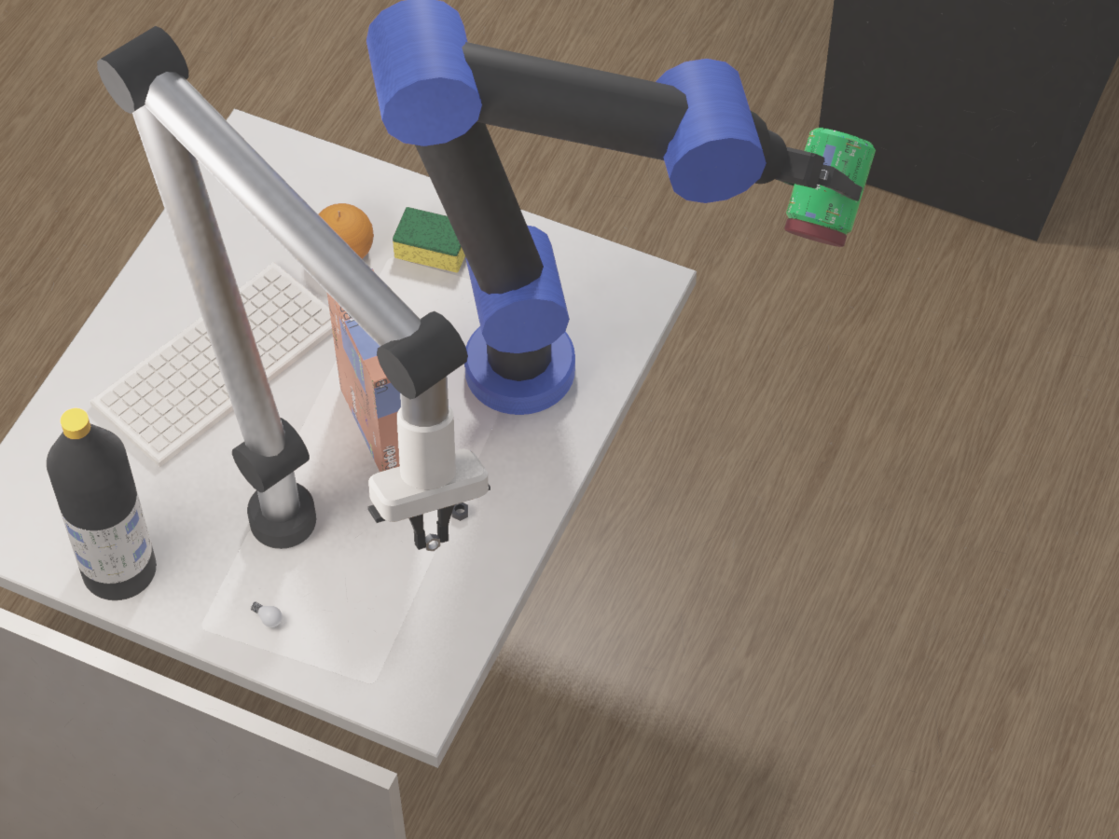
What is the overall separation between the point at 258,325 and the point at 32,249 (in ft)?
3.38

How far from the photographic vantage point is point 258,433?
2.76 metres

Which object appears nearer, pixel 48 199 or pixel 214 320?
pixel 214 320

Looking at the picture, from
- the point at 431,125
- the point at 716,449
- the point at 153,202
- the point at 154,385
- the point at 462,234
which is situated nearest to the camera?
the point at 431,125

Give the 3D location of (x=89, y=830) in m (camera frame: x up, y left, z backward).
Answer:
(-0.516, 0.591, -3.107)

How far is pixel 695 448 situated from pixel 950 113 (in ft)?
2.16

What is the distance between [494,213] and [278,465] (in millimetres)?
376

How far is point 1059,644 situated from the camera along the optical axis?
357.0 centimetres

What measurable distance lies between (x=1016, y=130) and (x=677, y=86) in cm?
131.6

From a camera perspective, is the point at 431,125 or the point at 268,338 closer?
the point at 431,125

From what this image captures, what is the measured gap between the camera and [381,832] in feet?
8.80

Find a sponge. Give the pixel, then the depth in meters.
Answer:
(427, 240), 3.128 meters

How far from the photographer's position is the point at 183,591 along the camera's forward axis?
9.480 feet

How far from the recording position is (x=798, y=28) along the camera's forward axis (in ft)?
13.94

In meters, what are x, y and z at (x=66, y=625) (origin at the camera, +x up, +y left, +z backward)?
(-0.299, 0.717, -3.599)

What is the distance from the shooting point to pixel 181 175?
2483mm

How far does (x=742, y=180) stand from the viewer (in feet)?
8.64

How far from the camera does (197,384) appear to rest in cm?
303.5

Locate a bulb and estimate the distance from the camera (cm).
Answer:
(268, 614), 284.4 cm
